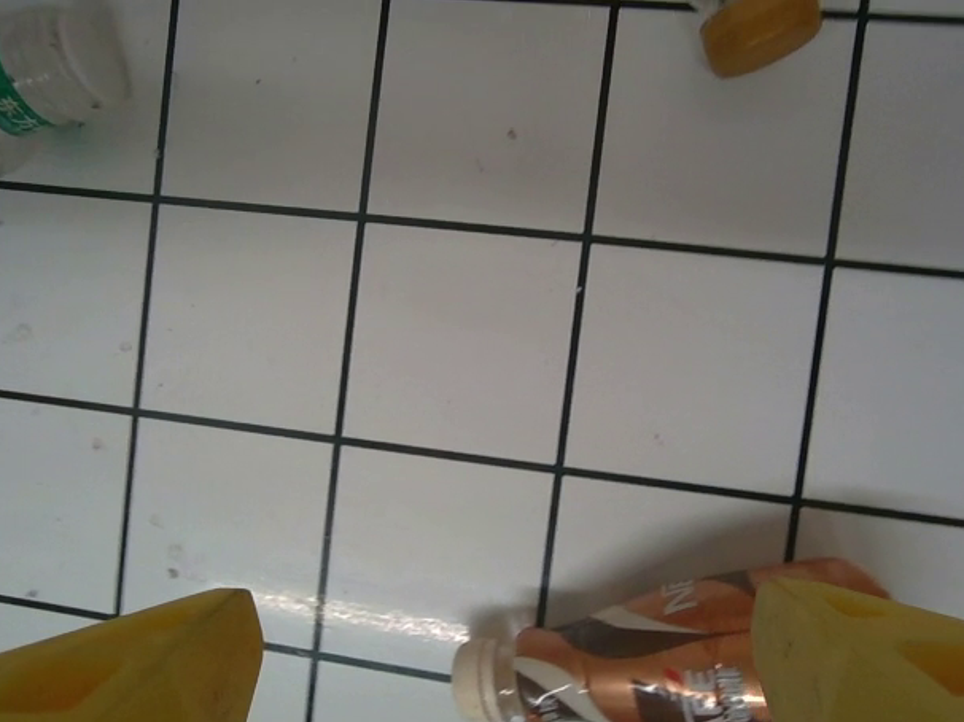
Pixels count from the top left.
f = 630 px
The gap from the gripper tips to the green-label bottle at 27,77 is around 11.5 in.
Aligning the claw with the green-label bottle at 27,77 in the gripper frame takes 7.4 in to the left and 2.8 in up.
